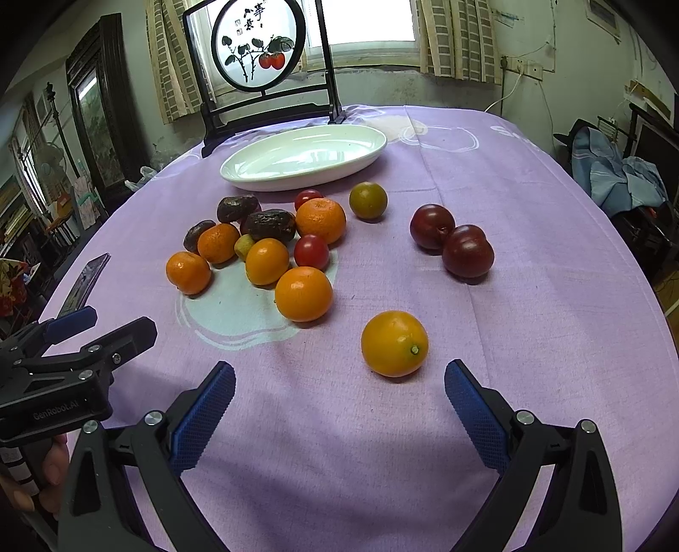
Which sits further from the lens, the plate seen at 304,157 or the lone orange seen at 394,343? The plate sits farther back.
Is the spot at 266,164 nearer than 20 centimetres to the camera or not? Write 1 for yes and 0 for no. 0
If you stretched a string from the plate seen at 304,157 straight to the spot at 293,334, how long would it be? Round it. It comes to 33 centimetres.
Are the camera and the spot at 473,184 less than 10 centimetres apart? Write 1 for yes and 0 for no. 0
